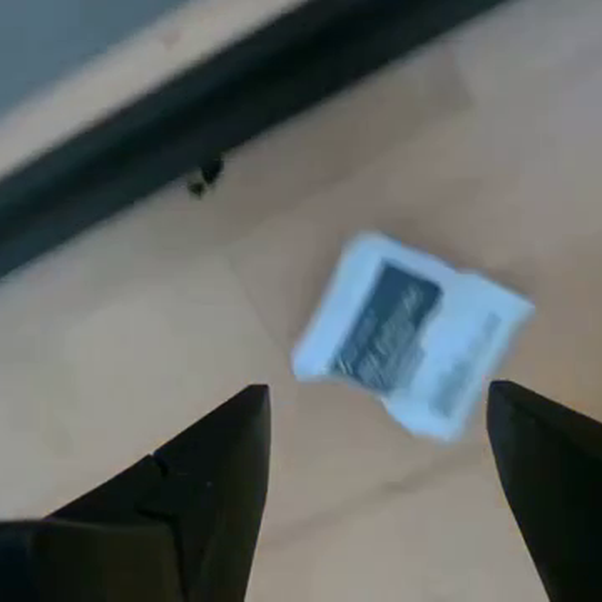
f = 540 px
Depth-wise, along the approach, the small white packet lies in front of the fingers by 43 millimetres.
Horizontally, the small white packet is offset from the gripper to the right.
